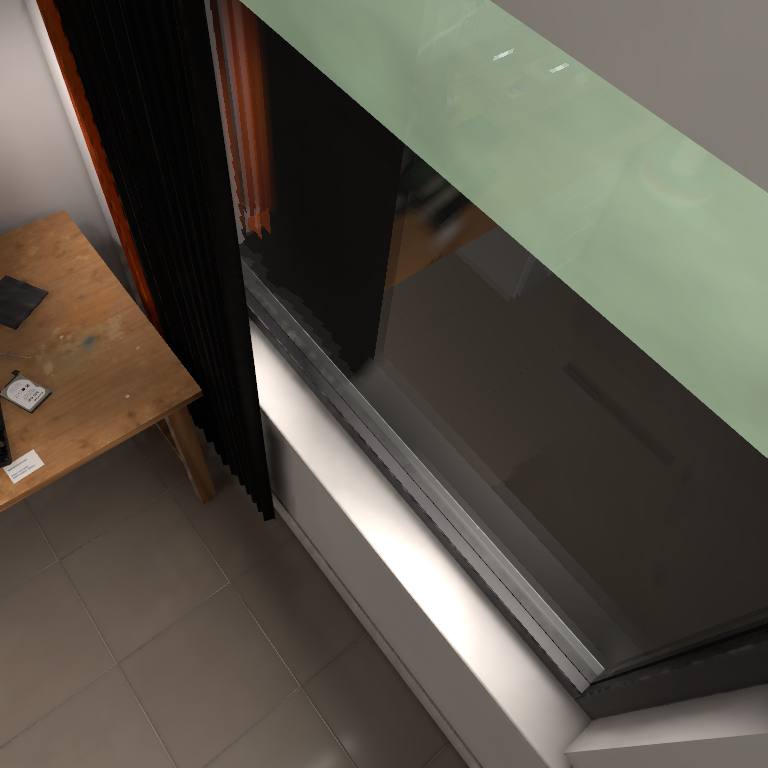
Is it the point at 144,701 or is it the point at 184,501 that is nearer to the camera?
the point at 144,701

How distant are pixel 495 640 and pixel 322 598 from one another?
94.3 centimetres

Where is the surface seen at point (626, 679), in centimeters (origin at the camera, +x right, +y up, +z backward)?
(40.5, -49.4, -106.8)

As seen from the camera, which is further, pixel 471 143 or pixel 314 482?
pixel 471 143

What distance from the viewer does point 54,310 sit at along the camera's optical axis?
1.729 meters

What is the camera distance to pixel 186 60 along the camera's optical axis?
76.2cm

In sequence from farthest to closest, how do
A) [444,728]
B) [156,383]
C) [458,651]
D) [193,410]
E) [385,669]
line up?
[193,410], [385,669], [444,728], [156,383], [458,651]

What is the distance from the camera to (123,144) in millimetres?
1137

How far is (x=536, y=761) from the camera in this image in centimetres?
138.2

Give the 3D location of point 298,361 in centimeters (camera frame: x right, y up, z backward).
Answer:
(-20.9, 5.5, -156.3)

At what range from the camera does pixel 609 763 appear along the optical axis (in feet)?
3.470

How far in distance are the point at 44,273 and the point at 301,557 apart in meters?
1.195

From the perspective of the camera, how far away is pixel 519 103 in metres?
2.767

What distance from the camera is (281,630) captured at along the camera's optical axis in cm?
206.4

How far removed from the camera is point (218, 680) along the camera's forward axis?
197.1 cm

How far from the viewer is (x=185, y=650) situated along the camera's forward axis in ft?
6.583

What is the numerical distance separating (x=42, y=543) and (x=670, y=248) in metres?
2.553

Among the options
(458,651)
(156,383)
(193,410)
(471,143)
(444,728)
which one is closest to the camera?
(458,651)

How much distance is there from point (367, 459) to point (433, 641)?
1.565 feet

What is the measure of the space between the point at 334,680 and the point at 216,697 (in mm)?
360

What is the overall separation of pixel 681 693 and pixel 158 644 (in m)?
1.613

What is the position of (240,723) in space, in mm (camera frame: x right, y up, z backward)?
(-430, -1018, -1916)

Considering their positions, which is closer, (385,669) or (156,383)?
(156,383)
